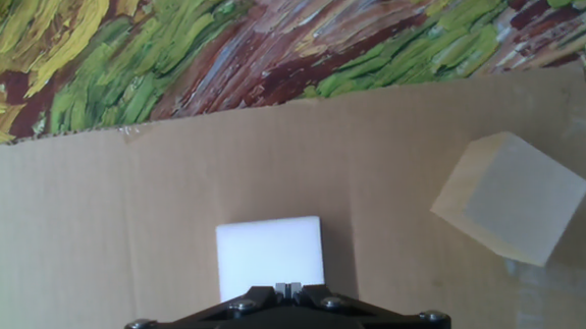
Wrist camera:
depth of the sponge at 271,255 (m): 0.298
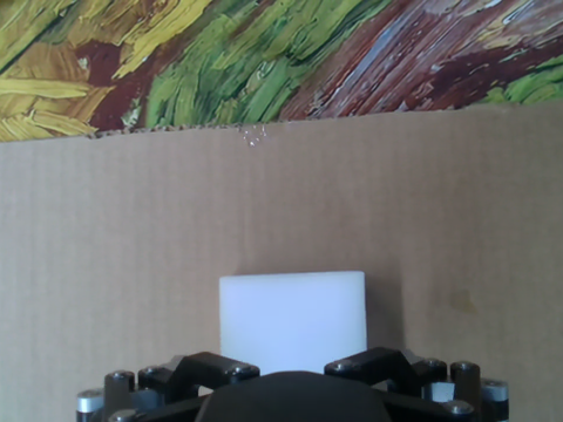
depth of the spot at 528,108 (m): 0.285
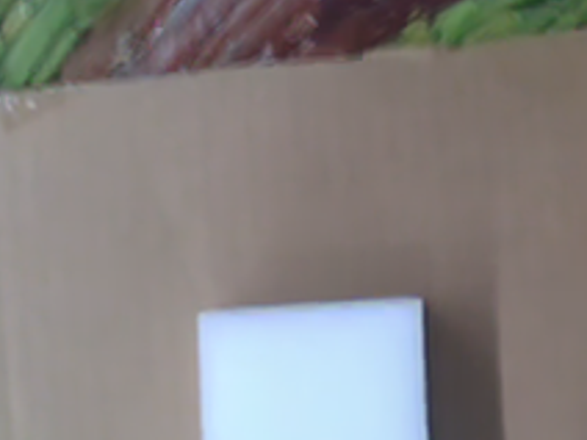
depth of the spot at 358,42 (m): 0.428
